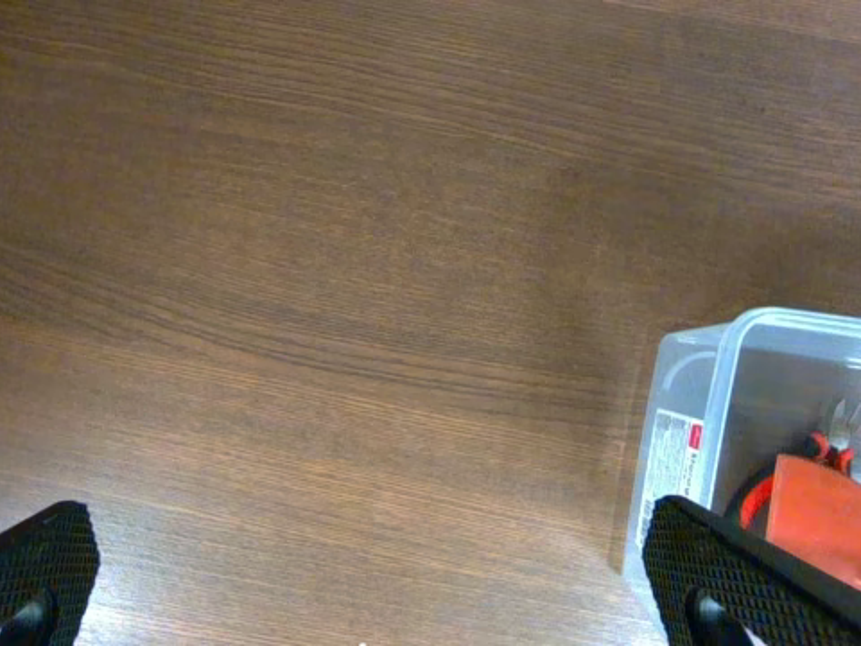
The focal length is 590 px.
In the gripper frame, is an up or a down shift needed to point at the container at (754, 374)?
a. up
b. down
b
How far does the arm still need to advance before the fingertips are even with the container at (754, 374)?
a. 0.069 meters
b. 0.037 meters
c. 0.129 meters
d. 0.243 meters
d
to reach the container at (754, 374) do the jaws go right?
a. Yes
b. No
a
